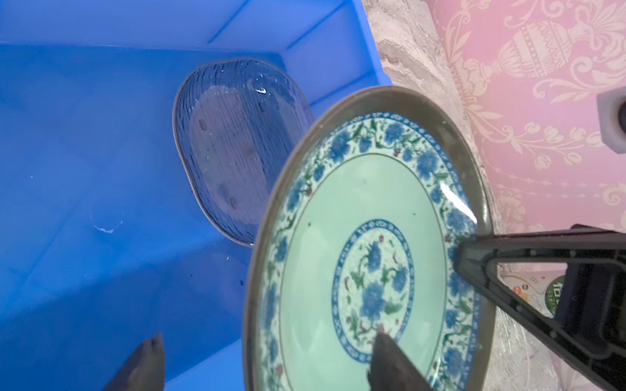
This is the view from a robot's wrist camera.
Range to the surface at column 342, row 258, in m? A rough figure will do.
Approx. 0.15 m

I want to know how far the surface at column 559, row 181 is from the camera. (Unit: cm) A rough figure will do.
Approx. 65 cm

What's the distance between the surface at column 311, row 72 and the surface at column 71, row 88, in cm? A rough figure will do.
Approx. 20 cm

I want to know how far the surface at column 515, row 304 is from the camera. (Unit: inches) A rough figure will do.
Approx. 8 in

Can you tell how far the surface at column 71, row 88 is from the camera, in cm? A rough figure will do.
Approx. 22 cm

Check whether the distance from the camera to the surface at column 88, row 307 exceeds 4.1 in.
Yes

